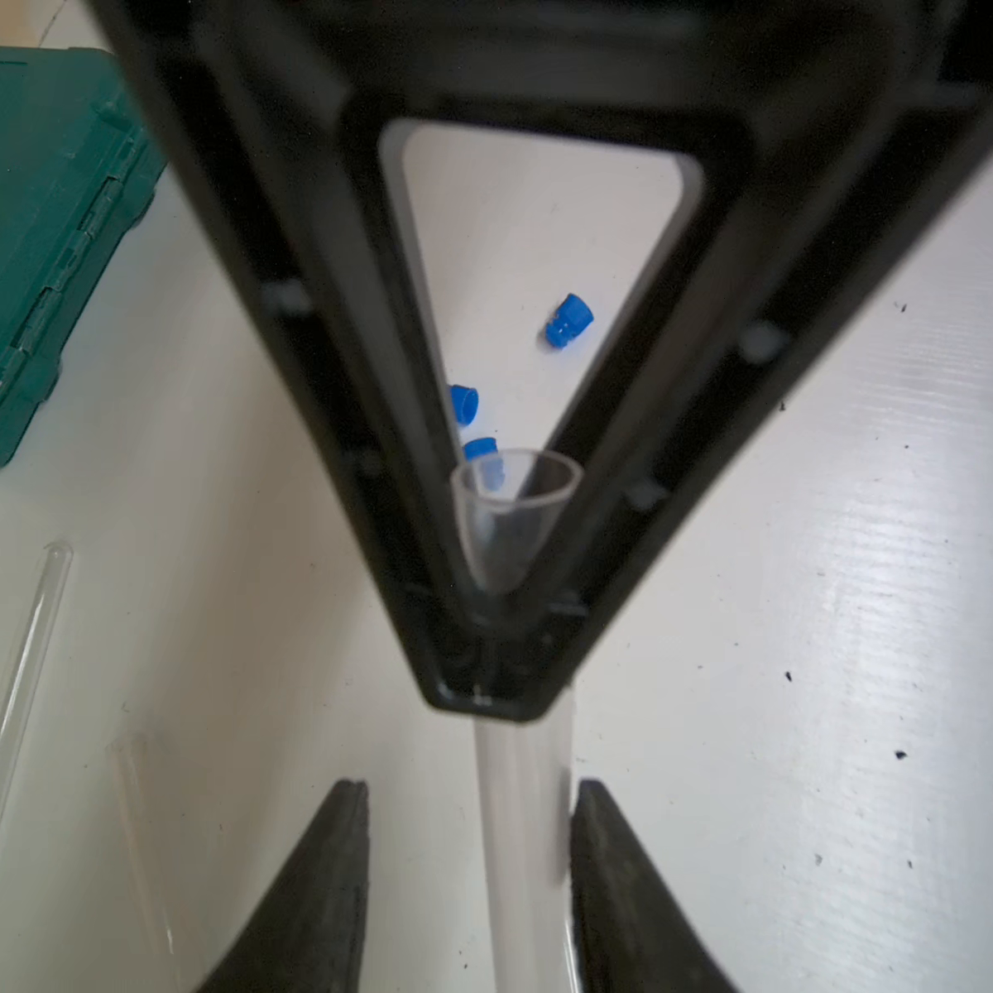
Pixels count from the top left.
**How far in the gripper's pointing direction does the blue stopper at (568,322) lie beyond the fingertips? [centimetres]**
roughly 20.3 cm

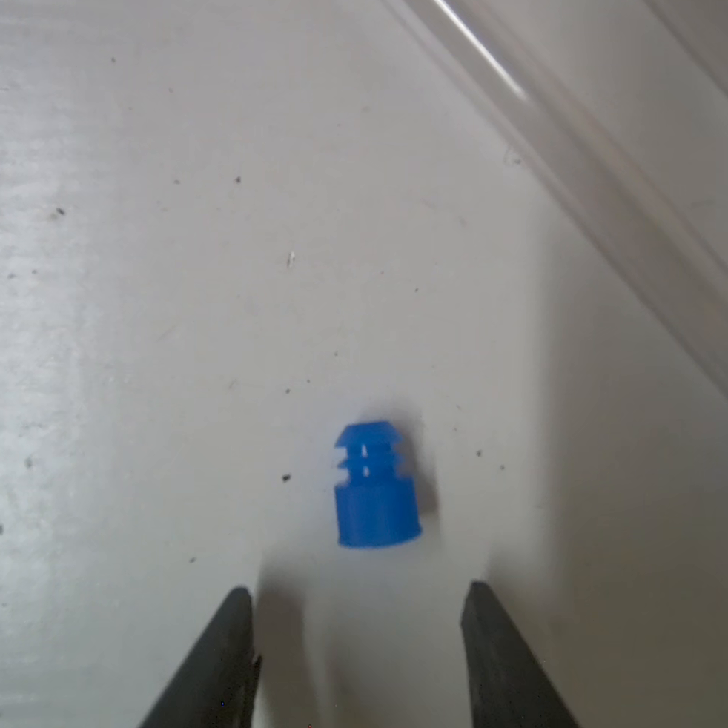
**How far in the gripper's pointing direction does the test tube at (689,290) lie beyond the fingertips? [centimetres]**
roughly 4.7 cm

